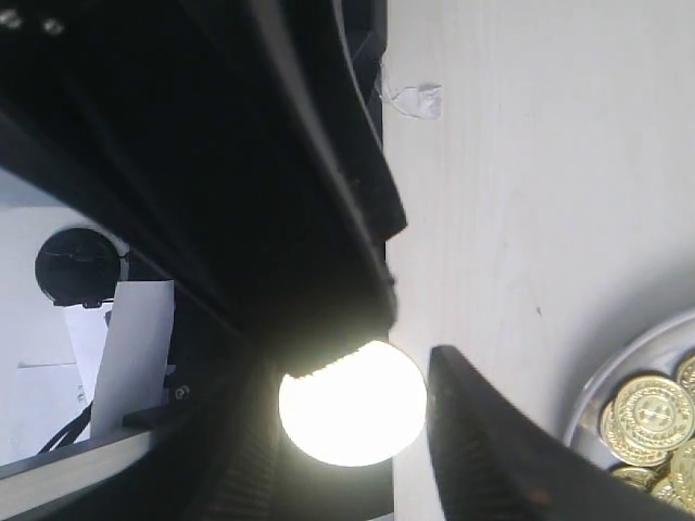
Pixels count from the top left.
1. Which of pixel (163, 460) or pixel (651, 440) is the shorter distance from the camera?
pixel (163, 460)
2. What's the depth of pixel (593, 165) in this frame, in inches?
approx. 11.1 in
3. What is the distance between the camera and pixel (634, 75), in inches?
approx. 10.9 in
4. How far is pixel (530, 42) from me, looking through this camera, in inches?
approx. 11.9 in
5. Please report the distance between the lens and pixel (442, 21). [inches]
approx. 12.8 in
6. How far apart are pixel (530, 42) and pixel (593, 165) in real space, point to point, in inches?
approx. 3.1 in
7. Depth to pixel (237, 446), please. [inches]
approx. 3.2 in
